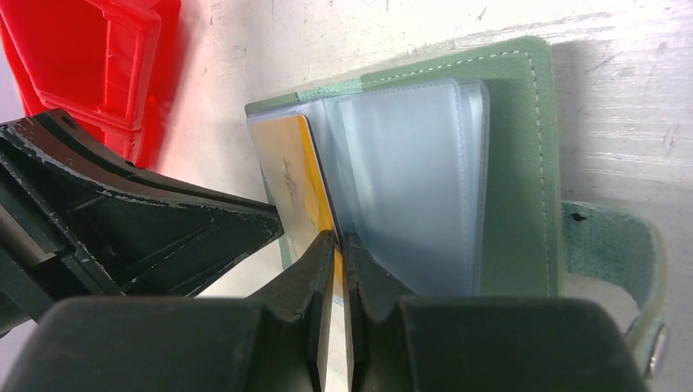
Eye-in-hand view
The surface at (646, 77) — depth (mm)? Digits only.
Answer:
79
What's the distance from my viewpoint to the surface at (611, 241) (mm)? Digits only.
Answer:
93
Find which of the surface at (294, 124) and the surface at (590, 205) lies farther from the camera.
Answer:
surface at (294, 124)
What's farther from the viewpoint: the surface at (126, 35) or the surface at (614, 104)?
Answer:
surface at (126, 35)
The surface at (590, 205) from the surface at (637, 305), distance (mm)? Digits only.
Answer:
31
How far back from the lens is the surface at (637, 305) (mm)? Digits only.
Answer:
95
